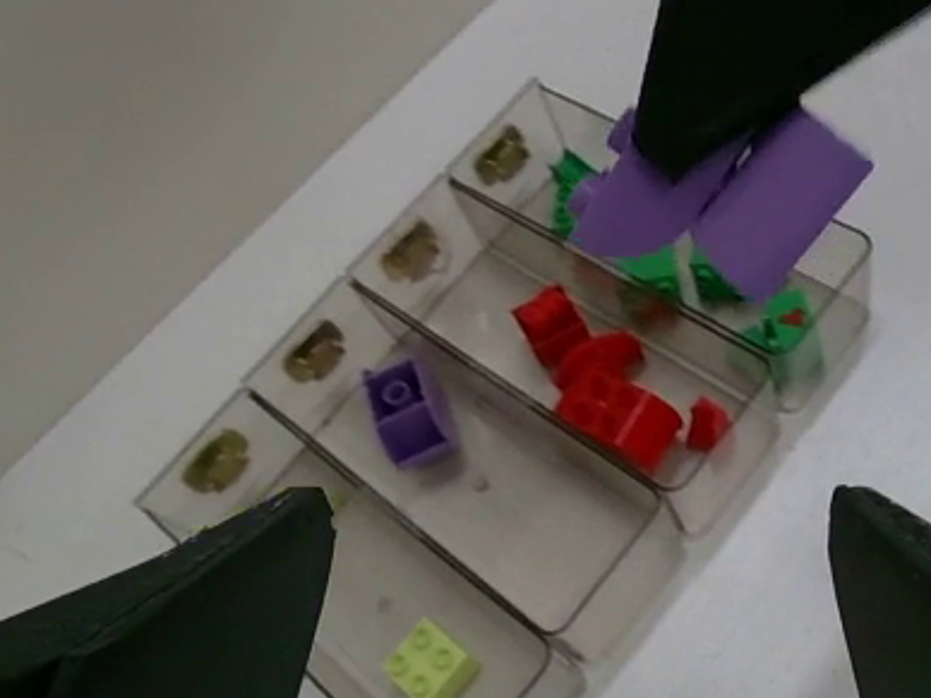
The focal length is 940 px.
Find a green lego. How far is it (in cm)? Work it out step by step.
Pixel: (428, 665)
Edge pixels: (400, 643), (461, 694)
Size in pixels = √((461 − 400)² + (694 − 643)²) = 80 px
Real size ≈ 3.7 cm
Depth = focal length × real size ÷ size in pixels = 940 × 3.7 ÷ 80 = 43.5 cm
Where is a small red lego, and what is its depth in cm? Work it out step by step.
Pixel: (615, 353)
Edge pixels: (559, 364), (642, 349)
Size in pixels = √((642 − 559)² + (364 − 349)²) = 84 px
Real size ≈ 4.6 cm
Depth = focal length × real size ÷ size in pixels = 940 × 4.6 ÷ 84 = 51.5 cm
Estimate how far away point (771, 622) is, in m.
0.430
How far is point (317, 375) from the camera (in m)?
0.524
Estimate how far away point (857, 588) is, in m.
0.134
